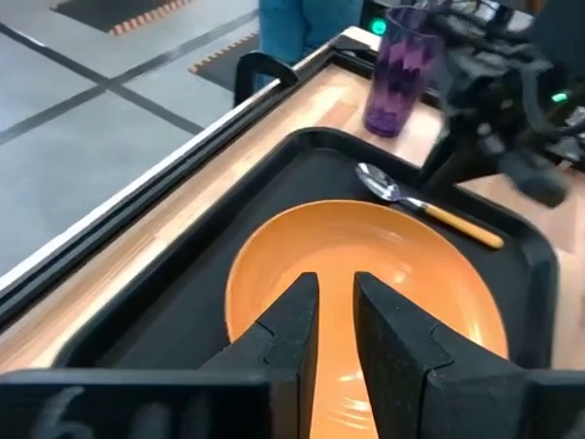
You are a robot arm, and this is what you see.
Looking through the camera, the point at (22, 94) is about 1.87 metres away.
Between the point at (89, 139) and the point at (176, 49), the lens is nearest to the point at (89, 139).
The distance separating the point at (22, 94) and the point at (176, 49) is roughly 0.87 metres.
